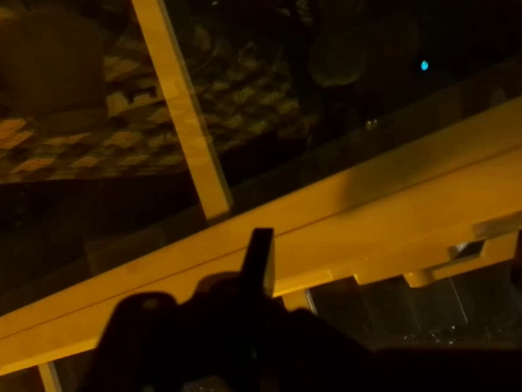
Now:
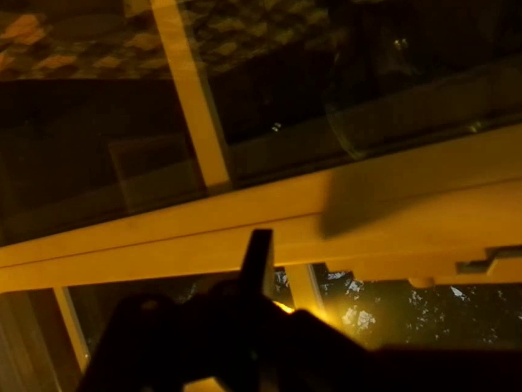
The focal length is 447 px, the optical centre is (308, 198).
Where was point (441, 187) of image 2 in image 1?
[428, 175]
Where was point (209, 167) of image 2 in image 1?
[209, 201]
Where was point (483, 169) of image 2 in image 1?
[463, 152]
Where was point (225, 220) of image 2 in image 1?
[229, 244]
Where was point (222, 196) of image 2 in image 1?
[224, 222]
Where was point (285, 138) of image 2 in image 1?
[276, 171]
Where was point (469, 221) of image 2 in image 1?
[457, 202]
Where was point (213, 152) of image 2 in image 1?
[213, 186]
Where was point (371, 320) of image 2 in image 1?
hidden
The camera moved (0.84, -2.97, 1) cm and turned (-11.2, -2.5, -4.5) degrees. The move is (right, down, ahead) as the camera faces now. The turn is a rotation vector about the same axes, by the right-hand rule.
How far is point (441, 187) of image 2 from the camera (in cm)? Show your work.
In image 1: (428, 175)
Lens distortion: small
With the camera's turn undone = (428, 175) rotated by (11.2, 2.5, 4.5) degrees = (458, 95)
Disparity in y = 95 − 187 = -92 px
Pixels from centre = 95 − 198 = -103 px
Depth = (focal length × move down − pixels from centre × move ahead) ÷ disparity = (447 × (-2.97) − (-103) × 1) ÷ (-92) = (-1327.59 − (-103)) ÷ (-92) = -1224.59 ÷ (-92) = 13.3 cm
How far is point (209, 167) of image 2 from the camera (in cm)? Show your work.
In image 1: (209, 201)
Lens distortion: small
With the camera's turn undone = (209, 201) rotated by (11.2, 2.5, 4.5) degrees = (231, 106)
Disparity in y = 106 − 167 = -61 px
Pixels from centre = 106 − 198 = -92 px
Depth = (focal length × move down − pixels from centre × move ahead) ÷ disparity = (447 × (-2.97) − (-92) × 1) ÷ (-61) = (-1327.59 − (-92)) ÷ (-61) = -1235.59 ÷ (-61) = 20.3 cm
